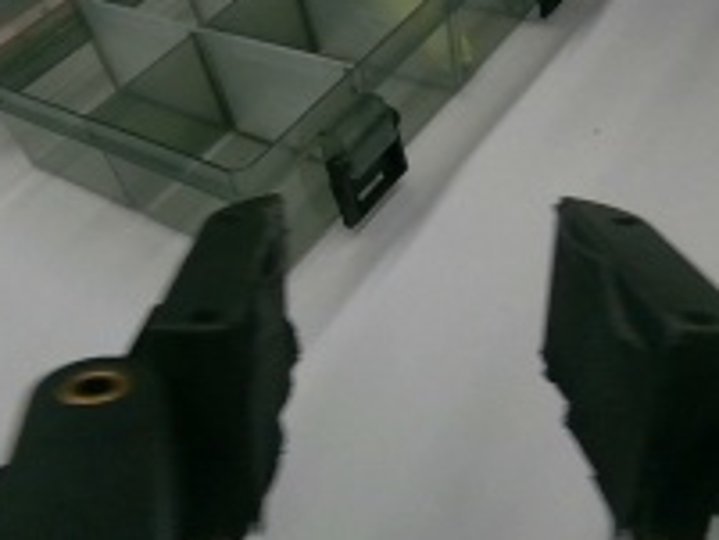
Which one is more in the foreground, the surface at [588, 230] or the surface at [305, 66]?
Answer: I'd say the surface at [588, 230].
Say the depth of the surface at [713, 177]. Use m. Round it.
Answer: 0.22 m.
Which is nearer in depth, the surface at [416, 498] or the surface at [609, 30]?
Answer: That would be the surface at [416, 498].
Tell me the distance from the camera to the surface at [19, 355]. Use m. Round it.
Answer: It's about 0.22 m away.
